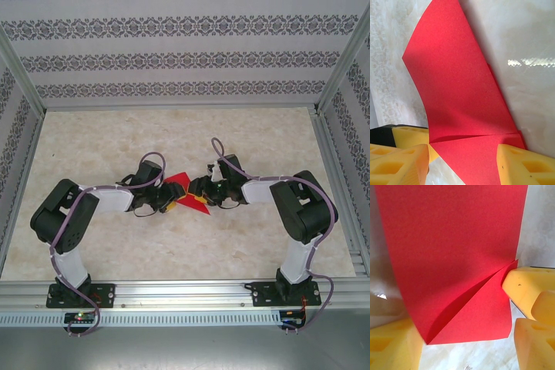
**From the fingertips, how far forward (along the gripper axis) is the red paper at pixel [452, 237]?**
0.016 m.

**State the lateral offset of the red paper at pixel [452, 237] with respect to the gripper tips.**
0.009 m left.

